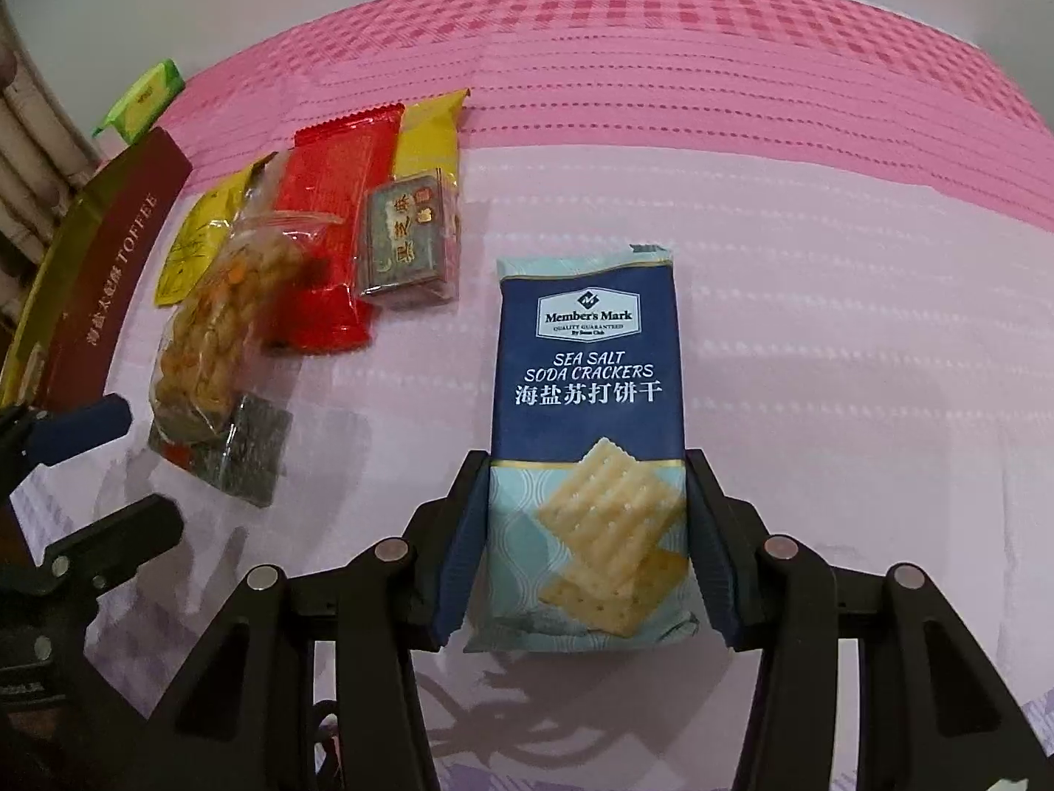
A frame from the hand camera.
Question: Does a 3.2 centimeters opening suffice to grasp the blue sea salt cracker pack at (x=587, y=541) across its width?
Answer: no

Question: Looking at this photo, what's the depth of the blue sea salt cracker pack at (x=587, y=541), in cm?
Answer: ~10.1 centimeters

